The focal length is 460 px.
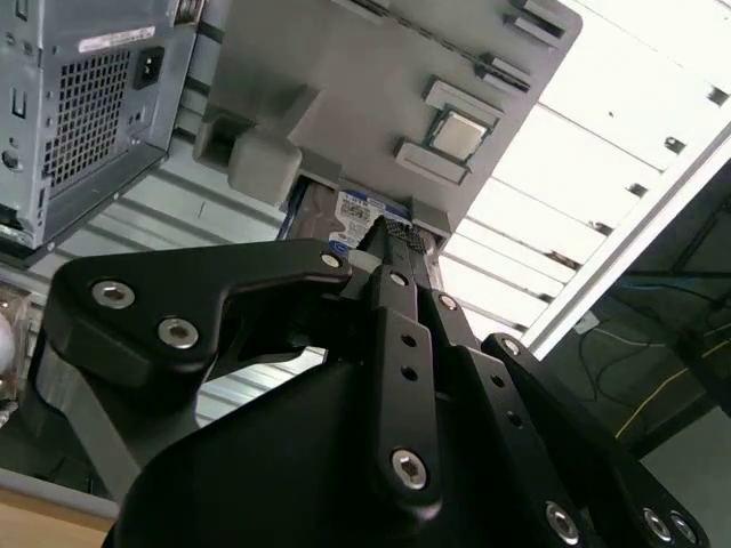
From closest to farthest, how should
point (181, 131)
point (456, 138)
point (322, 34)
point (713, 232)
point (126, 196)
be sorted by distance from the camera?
1. point (322, 34)
2. point (456, 138)
3. point (181, 131)
4. point (126, 196)
5. point (713, 232)

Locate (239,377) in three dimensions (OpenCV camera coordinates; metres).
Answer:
(-0.136, 0.116, 0.497)

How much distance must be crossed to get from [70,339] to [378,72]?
0.30 meters

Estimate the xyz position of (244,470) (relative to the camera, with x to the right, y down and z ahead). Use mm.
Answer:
(-16, 27, 60)

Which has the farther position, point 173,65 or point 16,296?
point 16,296

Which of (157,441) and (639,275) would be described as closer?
(157,441)

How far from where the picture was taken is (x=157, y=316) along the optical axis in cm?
7.2

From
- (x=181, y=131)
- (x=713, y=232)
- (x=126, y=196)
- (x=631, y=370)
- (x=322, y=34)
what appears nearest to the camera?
(x=322, y=34)

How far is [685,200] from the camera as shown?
1.192 feet

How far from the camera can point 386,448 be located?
0.211 ft

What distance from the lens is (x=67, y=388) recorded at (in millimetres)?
72

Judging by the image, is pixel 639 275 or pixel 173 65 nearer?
pixel 173 65

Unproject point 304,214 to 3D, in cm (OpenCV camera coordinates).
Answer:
(-3.6, -3.6, 28.1)

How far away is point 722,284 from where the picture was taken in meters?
1.30

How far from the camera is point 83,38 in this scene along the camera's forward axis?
0.18 metres

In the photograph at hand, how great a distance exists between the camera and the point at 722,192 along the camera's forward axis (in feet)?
3.83

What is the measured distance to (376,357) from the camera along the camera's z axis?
8.5 centimetres

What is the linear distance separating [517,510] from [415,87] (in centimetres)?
30.4

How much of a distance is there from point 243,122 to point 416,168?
0.435 ft

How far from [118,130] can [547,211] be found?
32.6 centimetres

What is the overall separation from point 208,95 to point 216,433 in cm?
32.8

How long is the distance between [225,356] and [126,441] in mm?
31

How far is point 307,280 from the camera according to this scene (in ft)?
0.34
